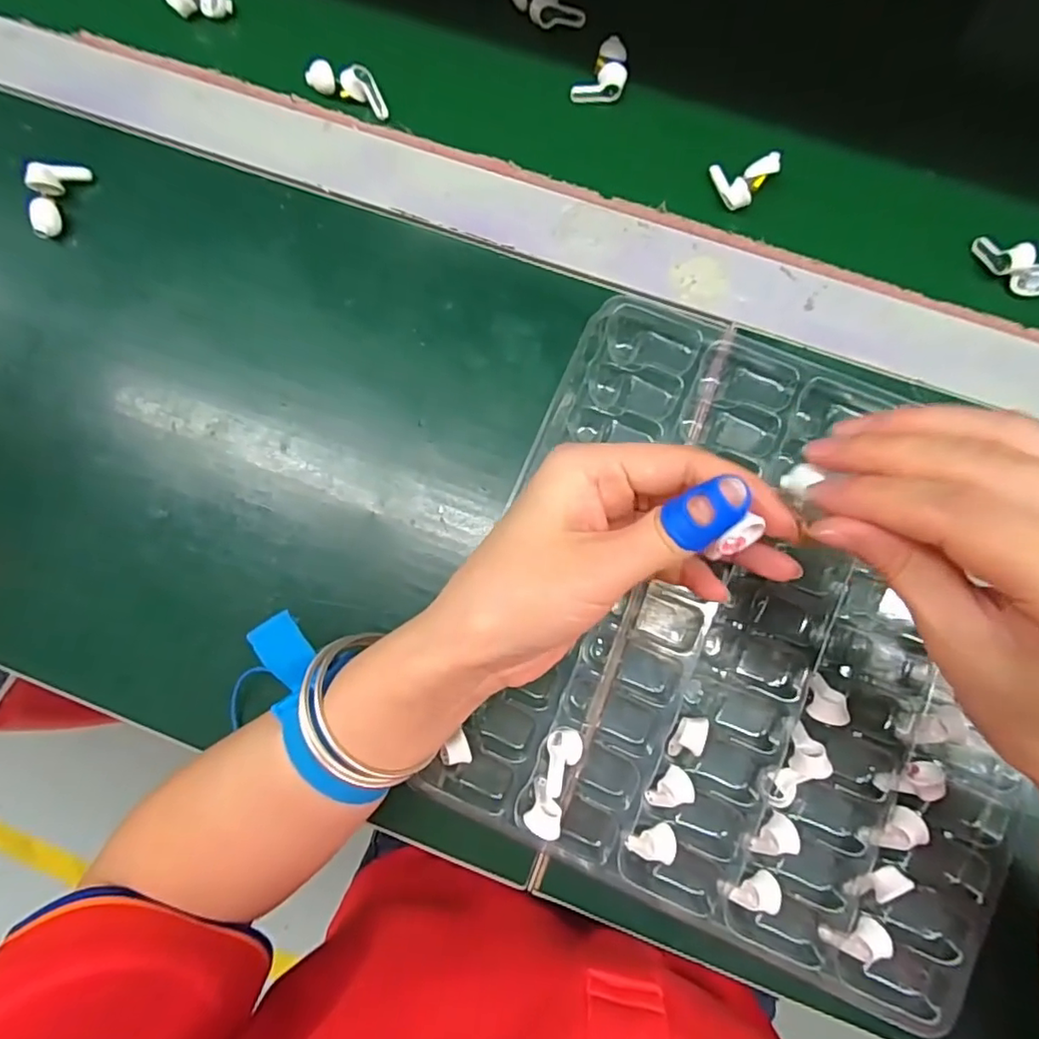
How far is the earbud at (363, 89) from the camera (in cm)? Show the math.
Edges: (337, 78), (389, 110)
Actual size ≈ 3.5 cm
Size in the image = √((389 − 337)² + (110 − 78)²) = 61 px
Focal length ≈ 580 px
Depth = focal length × actual size / size in the image = 580 × 3.5 / 61 = 33.3 cm
